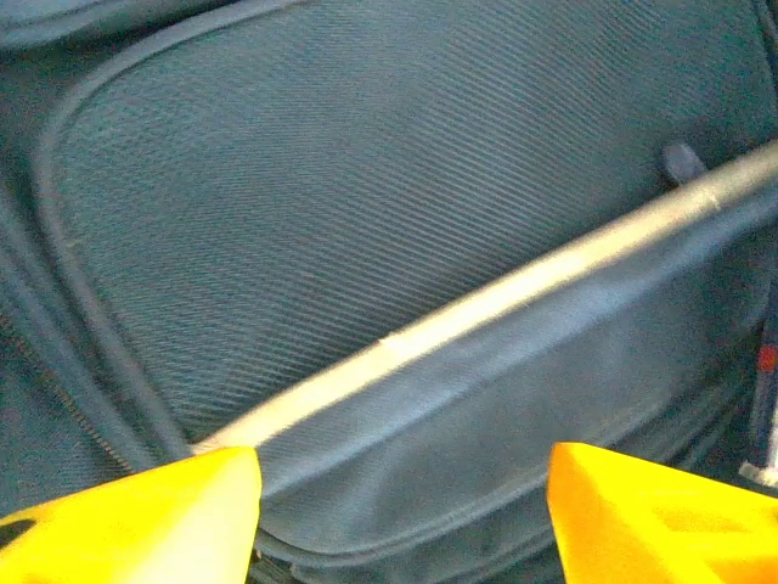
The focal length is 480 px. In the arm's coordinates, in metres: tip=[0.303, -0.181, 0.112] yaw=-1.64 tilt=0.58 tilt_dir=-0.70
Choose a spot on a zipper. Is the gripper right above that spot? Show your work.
Zipper: at (26, 352)
Where the gripper would land: (345, 420)
Offset right in the picture: about -0.078 m
Offset up in the picture: about 0.022 m
Picture right, in the arm's axes = (cos(yaw), sin(yaw)) = (cos(-1.64), sin(-1.64)) = (-0.069, -0.998)
Picture up, in the arm's axes = (-sin(yaw), cos(yaw)) = (0.998, -0.069)
Move = offset right * picture right + offset up * picture up = -0.078 * (-0.069, -0.998) + 0.022 * (0.998, -0.069) = (0.027, 0.076) m
Goal = tip + move = (0.303, -0.181) + (0.027, 0.076) = (0.330, -0.105) m
Length of the move = sqrt(0.027^2 + 0.076^2) = 0.081 m
Lined up (within 0.02 m)? 0.081 >= 0.02, so no
